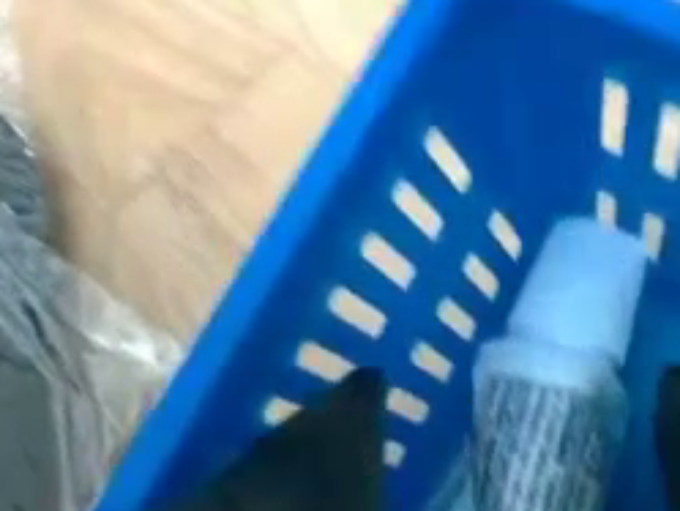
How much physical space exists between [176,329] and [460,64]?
3.51 inches

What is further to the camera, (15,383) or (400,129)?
(15,383)

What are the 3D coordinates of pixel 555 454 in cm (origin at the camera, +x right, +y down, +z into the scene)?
(2.6, 2.4, 10.6)

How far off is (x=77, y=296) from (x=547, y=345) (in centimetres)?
9.9

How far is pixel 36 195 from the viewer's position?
0.600 ft

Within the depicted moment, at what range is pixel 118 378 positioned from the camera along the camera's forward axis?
16.6cm

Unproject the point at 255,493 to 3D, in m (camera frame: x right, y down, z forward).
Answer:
(-0.007, 0.019, 0.073)

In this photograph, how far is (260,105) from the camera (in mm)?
173

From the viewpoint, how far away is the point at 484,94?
0.329 ft

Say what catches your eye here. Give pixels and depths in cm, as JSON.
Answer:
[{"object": "white tube", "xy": [544, 435], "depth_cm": 10.6}]

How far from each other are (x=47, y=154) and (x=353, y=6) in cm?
6.9

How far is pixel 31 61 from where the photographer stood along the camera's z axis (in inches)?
7.75

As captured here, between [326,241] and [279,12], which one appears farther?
[279,12]

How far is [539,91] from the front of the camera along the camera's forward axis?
0.324ft

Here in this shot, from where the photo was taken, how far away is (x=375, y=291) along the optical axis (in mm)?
102

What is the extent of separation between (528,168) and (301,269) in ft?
0.11

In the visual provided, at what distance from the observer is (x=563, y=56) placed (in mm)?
91
